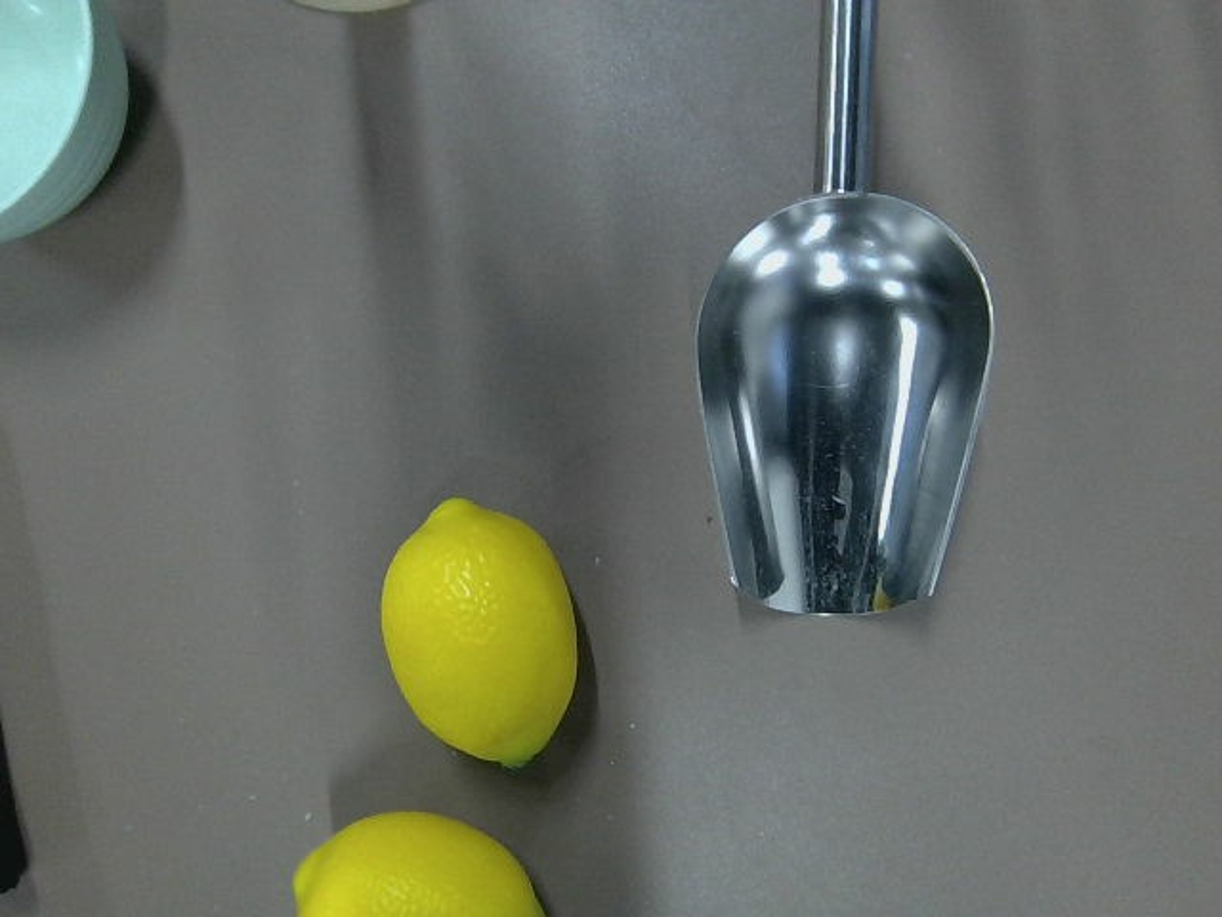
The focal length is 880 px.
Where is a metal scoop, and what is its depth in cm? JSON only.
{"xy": [846, 316], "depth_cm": 29.2}
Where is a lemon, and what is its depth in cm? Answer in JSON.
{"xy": [478, 606], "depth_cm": 28.4}
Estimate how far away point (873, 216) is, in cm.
28.6
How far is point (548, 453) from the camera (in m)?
0.345
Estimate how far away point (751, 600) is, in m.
0.335
